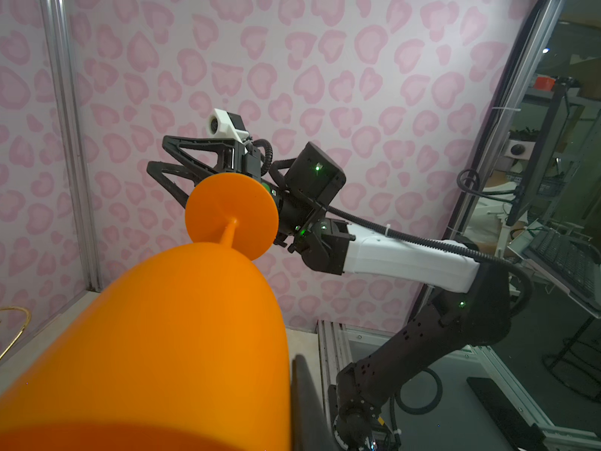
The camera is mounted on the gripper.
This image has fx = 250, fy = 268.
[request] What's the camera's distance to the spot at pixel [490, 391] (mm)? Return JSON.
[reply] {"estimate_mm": 700}
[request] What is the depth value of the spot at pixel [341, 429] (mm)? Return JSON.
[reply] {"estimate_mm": 476}
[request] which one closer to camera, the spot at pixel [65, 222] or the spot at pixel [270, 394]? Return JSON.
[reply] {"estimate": "spot at pixel [270, 394]"}
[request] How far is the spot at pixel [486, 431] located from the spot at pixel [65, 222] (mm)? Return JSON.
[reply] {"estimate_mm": 1162}
